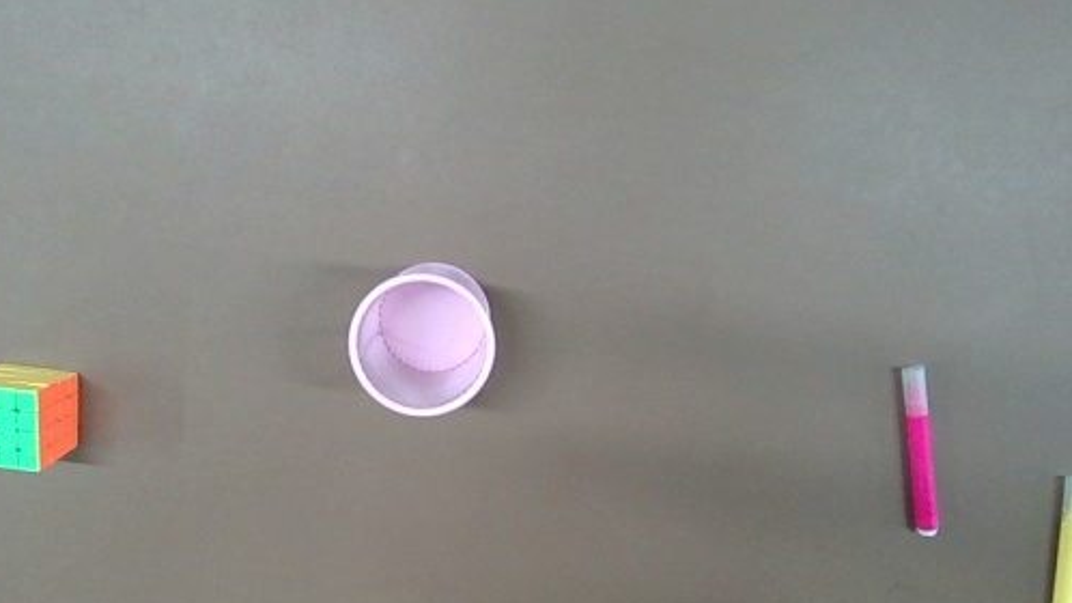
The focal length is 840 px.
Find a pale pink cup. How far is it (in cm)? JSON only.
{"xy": [420, 343], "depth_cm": 60.9}
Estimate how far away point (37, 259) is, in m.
0.613
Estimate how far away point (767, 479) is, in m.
0.629
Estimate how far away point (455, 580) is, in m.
0.661
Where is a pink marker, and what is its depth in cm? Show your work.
Location: (924, 449)
Opposite edges: (914, 367), (927, 534)
Size in the image = √((927 - 914)² + (534 - 367)²) = 168 px
Physical size ≈ 12.9 cm
Distance from the camera = focal length × physical size / size in the image = 840 × 12.9 / 168 = 64.5 cm
